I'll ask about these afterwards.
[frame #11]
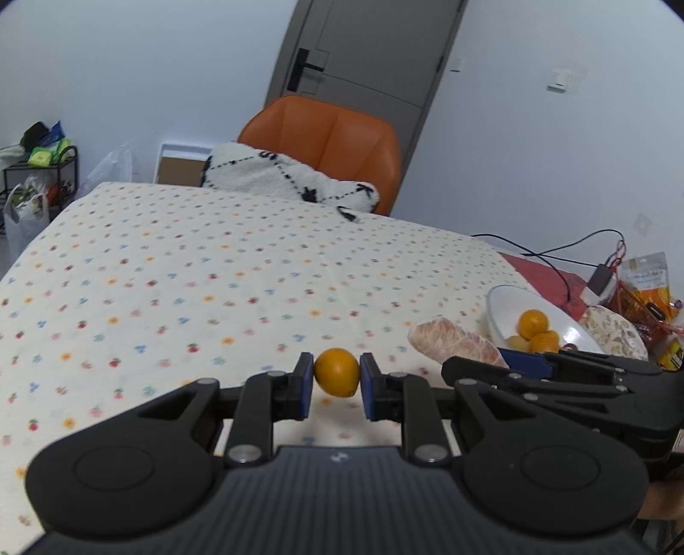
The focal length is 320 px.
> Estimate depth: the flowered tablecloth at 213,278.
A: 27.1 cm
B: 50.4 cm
A
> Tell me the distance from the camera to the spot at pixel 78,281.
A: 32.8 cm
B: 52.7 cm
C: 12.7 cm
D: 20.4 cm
D
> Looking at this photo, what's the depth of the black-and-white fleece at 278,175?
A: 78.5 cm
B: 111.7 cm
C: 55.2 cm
A
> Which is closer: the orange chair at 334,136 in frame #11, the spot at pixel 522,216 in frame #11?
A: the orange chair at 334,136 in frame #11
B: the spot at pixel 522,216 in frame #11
A
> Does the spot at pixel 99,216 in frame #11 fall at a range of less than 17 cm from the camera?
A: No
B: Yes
A
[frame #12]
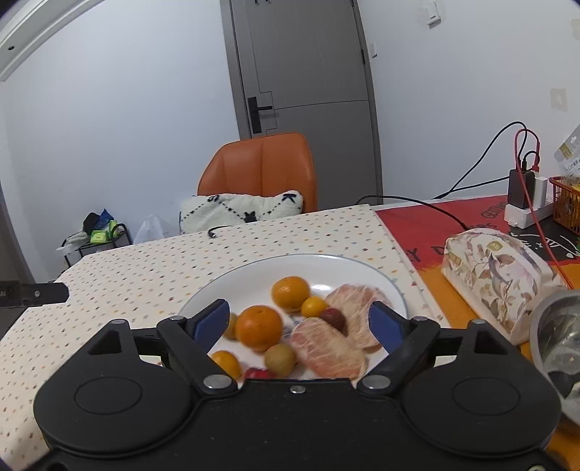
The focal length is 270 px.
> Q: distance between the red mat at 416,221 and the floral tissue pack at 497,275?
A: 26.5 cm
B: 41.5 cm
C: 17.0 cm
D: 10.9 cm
A
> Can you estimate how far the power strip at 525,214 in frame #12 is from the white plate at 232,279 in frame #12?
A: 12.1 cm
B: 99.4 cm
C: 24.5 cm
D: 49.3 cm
D
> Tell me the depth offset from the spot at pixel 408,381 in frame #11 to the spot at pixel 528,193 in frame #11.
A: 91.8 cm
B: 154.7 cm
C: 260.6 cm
A
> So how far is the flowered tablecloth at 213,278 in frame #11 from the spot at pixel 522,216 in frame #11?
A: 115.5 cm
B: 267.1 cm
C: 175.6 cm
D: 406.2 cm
A
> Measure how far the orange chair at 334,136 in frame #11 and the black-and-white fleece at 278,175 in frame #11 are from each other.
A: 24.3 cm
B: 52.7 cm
A
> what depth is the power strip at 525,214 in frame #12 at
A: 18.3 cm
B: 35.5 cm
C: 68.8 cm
B
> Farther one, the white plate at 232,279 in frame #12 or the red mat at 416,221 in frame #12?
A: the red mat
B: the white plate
A
